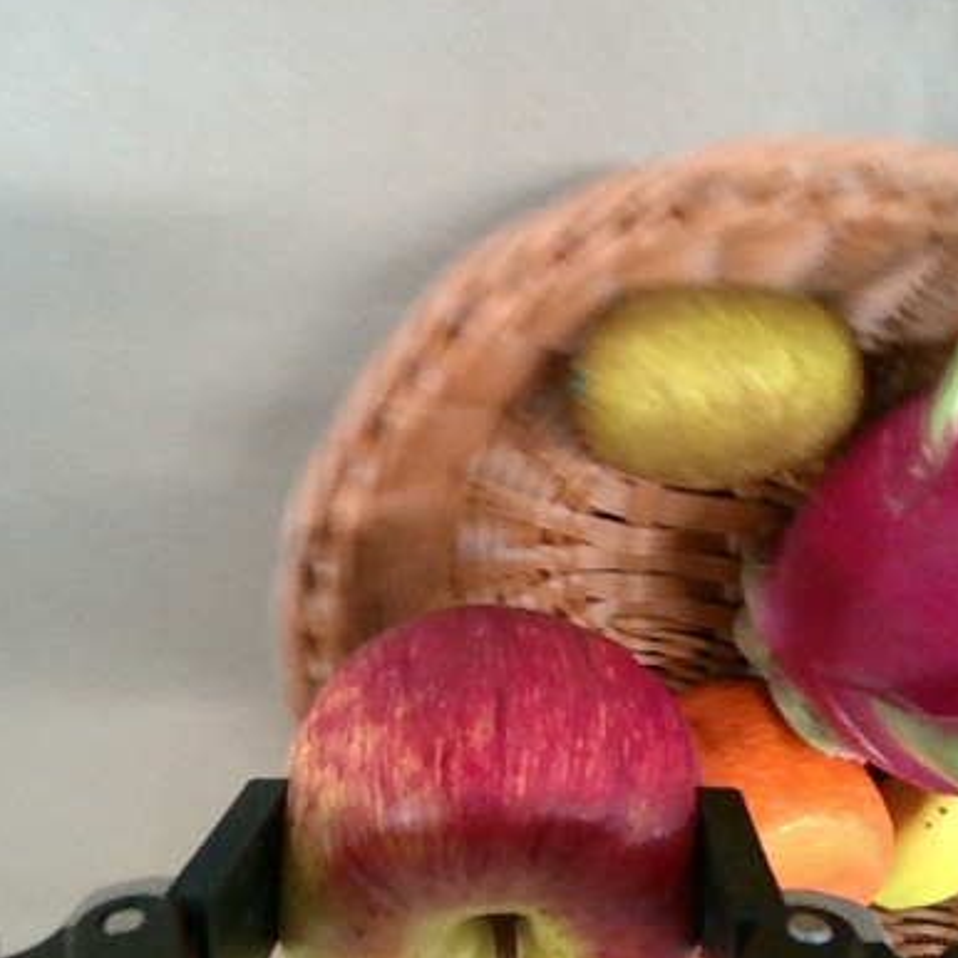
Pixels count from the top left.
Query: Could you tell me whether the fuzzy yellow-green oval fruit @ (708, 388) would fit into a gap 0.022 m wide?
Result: no
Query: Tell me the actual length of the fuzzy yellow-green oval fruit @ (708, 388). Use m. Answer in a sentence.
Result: A ruler laid along the fuzzy yellow-green oval fruit @ (708, 388) would read about 0.064 m.
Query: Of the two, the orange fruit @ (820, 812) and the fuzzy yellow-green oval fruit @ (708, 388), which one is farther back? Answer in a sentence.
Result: As for the orange fruit @ (820, 812) and the fuzzy yellow-green oval fruit @ (708, 388), the farther away is the orange fruit.
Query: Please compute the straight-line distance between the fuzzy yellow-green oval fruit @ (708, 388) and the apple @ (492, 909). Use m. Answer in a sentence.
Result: distance from the fuzzy yellow-green oval fruit @ (708, 388) to the apple @ (492, 909) is roughly 0.117 m
